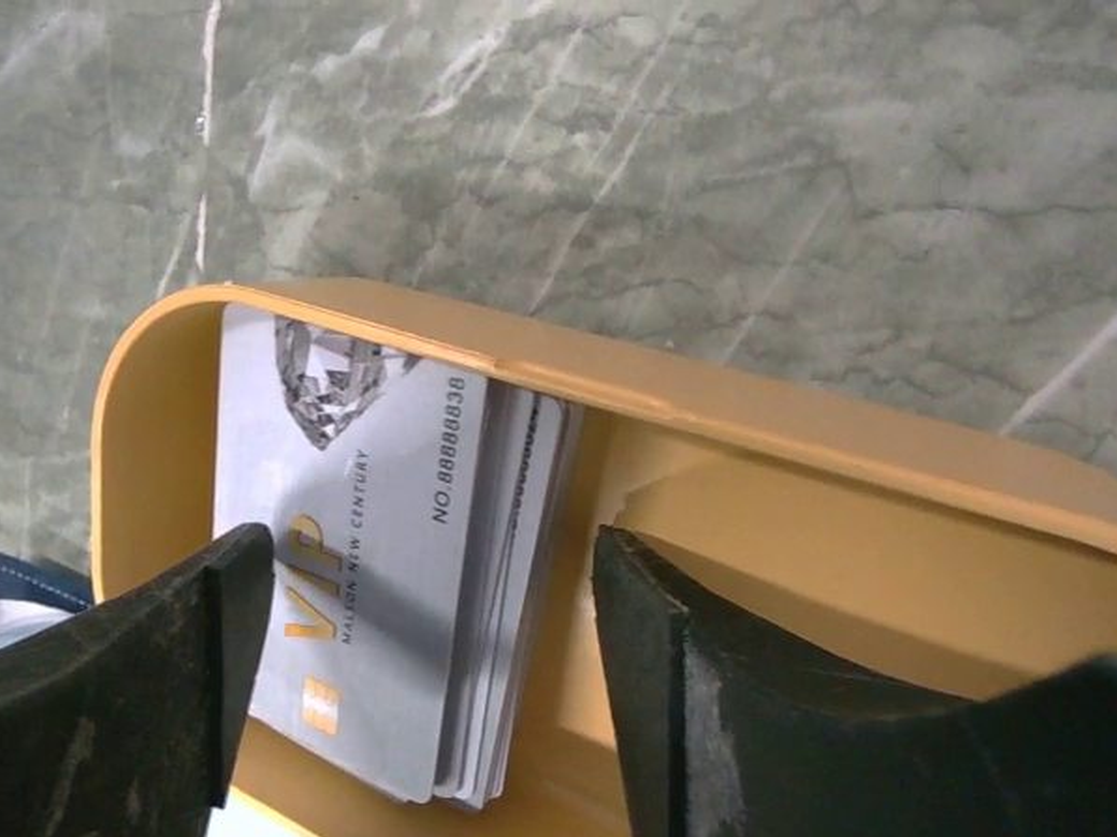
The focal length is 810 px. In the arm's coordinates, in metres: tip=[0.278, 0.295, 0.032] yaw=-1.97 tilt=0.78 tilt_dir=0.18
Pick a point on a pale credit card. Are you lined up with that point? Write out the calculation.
Pale credit card: at (347, 416)
Spot straight below the gripper: (432, 547)
Error right in the image: about -0.010 m
Error up in the image: about 0.026 m
Image right, in the arm's axes = (cos(yaw), sin(yaw)) = (cos(-1.97), sin(-1.97)) = (-0.389, -0.921)
Image up, in the arm's axes = (-sin(yaw), cos(yaw)) = (0.921, -0.389)
Move = error right * image right + error up * image up = -0.010 * (-0.389, -0.921) + 0.026 * (0.921, -0.389) = (0.028, -0.001) m
Goal = tip + move = (0.278, 0.295) + (0.028, -0.001) = (0.306, 0.294) m
Length of the move = sqrt(0.028^2 + (-0.001)^2) = 0.028 m
Lined up (within 0.02 m)? 0.028 >= 0.02, so no
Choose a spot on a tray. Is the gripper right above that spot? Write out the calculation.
Tray: at (947, 551)
Spot straight below the gripper: (432, 547)
Error right in the image: about 0.082 m
Error up in the image: about 0.007 m
Image right, in the arm's axes = (cos(yaw), sin(yaw)) = (cos(-1.97), sin(-1.97)) = (-0.389, -0.921)
Image up, in the arm's axes = (-sin(yaw), cos(yaw)) = (0.921, -0.389)
Move = error right * image right + error up * image up = 0.082 * (-0.389, -0.921) + 0.007 * (0.921, -0.389) = (-0.025, -0.078) m
Goal = tip + move = (0.278, 0.295) + (-0.025, -0.078) = (0.253, 0.217) m
Length of the move = sqrt((-0.025)^2 + (-0.078)^2) = 0.082 m
Lined up (within 0.02 m)? 0.082 >= 0.02, so no
